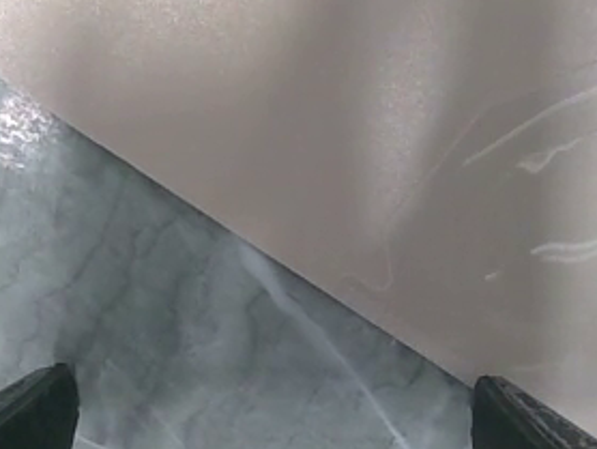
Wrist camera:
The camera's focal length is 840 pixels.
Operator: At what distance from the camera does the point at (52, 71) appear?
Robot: 13.0 centimeters
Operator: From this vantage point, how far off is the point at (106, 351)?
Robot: 14.8 centimeters
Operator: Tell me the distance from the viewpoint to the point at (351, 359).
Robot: 14.9 centimeters
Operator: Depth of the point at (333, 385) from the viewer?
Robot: 15.1 centimeters
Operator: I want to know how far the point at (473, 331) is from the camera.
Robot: 14.6 centimeters
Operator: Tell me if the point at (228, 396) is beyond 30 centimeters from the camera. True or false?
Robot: false
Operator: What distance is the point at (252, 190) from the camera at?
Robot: 13.7 centimeters
